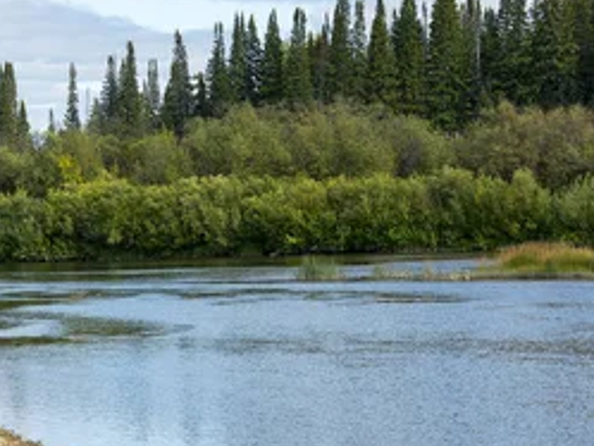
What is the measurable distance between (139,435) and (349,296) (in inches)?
1595

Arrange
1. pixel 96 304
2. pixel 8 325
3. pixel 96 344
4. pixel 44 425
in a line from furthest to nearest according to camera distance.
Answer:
1. pixel 96 304
2. pixel 8 325
3. pixel 96 344
4. pixel 44 425

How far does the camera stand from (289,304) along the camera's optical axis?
222ft

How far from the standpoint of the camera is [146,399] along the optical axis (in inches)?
1421

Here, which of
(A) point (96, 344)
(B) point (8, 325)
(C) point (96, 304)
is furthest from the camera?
(C) point (96, 304)

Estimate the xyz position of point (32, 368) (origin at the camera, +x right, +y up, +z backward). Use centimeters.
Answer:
(-737, -405, -4300)

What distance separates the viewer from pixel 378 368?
136 feet

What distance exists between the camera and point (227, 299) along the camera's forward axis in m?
72.3

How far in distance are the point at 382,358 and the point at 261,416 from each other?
1115 cm

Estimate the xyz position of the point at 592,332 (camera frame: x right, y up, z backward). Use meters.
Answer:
(9.34, -3.48, -49.81)

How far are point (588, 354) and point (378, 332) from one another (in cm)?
995

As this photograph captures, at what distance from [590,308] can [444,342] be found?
1289 cm

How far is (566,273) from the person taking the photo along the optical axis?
8046 cm

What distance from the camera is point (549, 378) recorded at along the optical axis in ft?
126

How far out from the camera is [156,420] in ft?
107

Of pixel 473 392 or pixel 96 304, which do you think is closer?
pixel 473 392

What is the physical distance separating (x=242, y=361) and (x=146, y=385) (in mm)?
5787

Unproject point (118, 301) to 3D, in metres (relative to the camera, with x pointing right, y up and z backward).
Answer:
(-8.47, -3.73, -73.34)

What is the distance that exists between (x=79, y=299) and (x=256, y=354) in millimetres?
31622

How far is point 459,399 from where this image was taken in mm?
34898

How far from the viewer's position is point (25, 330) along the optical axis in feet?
186

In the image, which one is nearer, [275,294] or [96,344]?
[96,344]

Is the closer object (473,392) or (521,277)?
(473,392)
